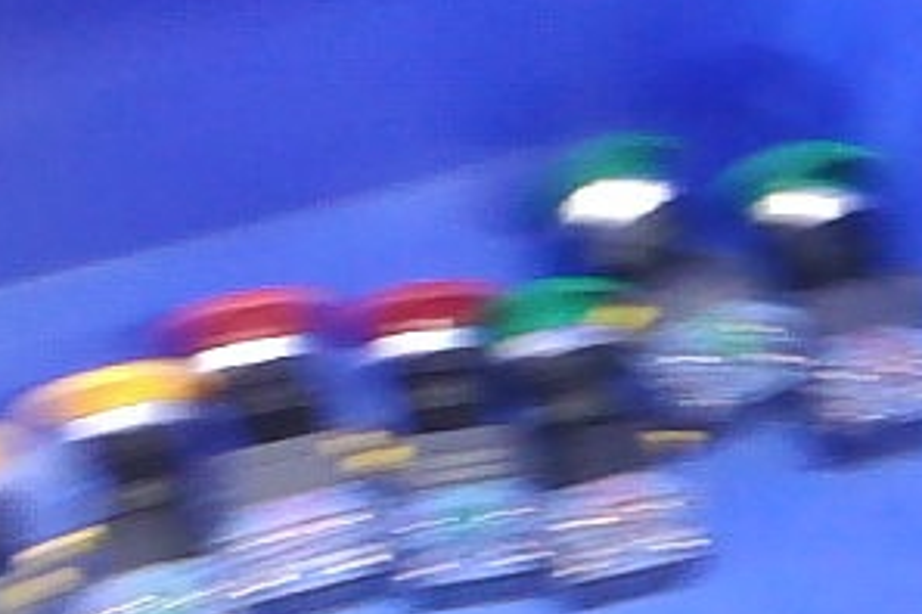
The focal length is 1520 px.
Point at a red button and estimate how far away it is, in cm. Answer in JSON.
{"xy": [256, 314], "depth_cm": 36.2}
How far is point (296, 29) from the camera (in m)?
0.342
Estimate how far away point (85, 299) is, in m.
0.398
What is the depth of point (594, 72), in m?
0.393
